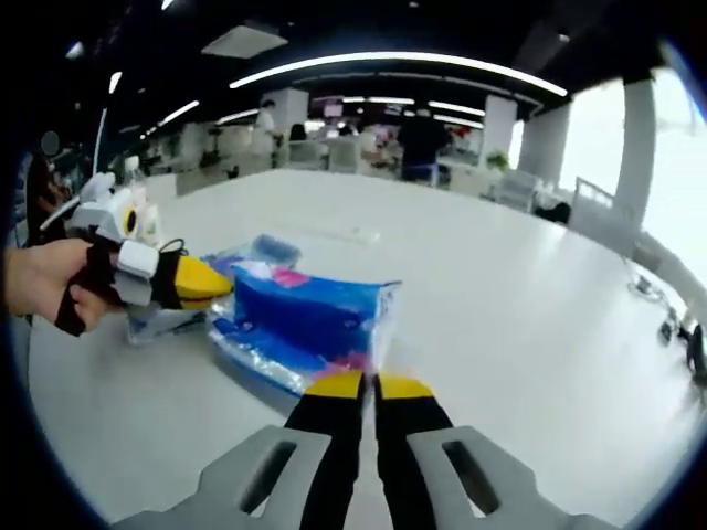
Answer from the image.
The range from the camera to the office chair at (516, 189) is 2415 mm.
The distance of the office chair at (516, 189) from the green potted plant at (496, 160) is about 654 mm.
